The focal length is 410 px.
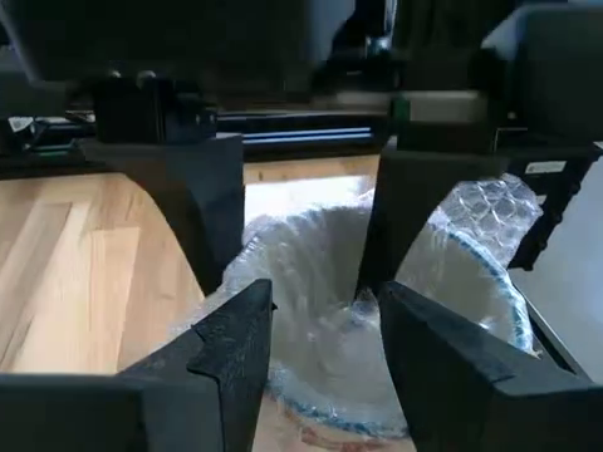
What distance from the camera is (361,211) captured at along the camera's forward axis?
0.479 ft

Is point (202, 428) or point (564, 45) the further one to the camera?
point (564, 45)

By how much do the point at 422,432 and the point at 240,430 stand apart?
3.7 centimetres

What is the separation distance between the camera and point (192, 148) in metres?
0.12

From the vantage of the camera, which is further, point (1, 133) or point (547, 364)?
point (1, 133)

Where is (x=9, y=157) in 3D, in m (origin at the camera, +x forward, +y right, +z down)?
(0.312, -0.231, -0.054)

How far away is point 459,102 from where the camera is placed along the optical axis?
10.8 centimetres

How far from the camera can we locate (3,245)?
245 mm

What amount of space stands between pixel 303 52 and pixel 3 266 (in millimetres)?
251

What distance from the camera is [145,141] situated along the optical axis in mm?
117

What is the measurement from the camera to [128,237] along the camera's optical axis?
255mm

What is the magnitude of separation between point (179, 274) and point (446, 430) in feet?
0.62

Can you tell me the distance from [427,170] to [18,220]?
0.27 m

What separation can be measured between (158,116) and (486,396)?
10.5cm

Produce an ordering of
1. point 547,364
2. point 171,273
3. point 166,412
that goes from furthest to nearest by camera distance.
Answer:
point 171,273
point 547,364
point 166,412

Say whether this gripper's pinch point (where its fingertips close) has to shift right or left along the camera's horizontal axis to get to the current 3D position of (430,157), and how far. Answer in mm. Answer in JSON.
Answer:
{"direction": "right", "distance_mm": 28}

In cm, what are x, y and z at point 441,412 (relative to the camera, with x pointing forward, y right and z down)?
(7.3, 2.5, 3.3)

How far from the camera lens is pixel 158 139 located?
0.12 meters

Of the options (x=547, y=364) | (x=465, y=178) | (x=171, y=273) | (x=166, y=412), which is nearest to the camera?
(x=166, y=412)

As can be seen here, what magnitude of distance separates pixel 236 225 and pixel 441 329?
0.277 feet

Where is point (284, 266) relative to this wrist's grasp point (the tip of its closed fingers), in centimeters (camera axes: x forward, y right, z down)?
(2.9, -1.3, -0.6)

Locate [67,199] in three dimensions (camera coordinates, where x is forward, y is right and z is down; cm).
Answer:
(28.3, -16.7, -1.9)

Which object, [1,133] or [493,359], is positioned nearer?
[493,359]

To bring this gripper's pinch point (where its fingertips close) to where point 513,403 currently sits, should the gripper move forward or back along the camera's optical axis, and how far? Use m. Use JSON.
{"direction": "back", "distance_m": 0.056}

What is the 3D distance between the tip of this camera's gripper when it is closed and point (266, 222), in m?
0.04

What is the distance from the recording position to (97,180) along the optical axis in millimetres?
303

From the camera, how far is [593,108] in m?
0.09
